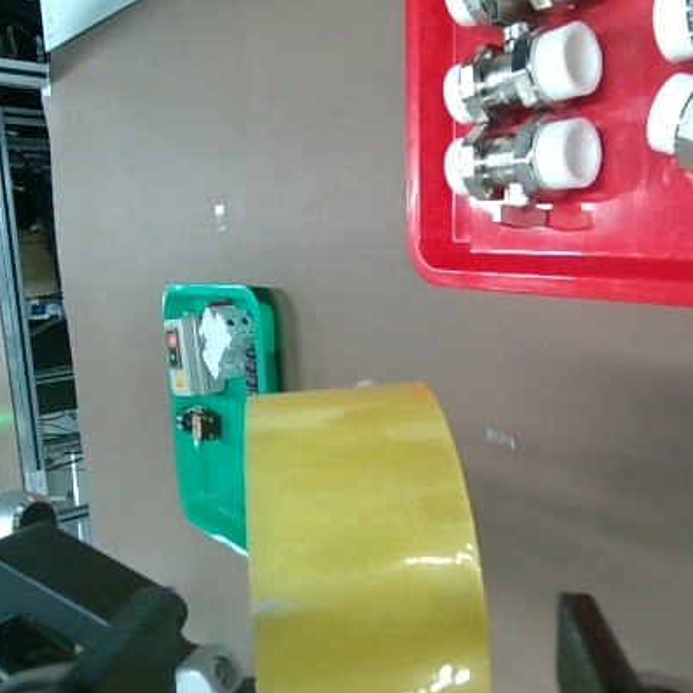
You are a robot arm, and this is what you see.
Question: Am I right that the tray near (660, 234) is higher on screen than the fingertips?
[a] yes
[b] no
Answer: a

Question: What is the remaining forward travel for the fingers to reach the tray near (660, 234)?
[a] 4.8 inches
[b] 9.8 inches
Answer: b

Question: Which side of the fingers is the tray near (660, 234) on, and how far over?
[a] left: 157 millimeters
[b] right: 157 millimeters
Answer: b

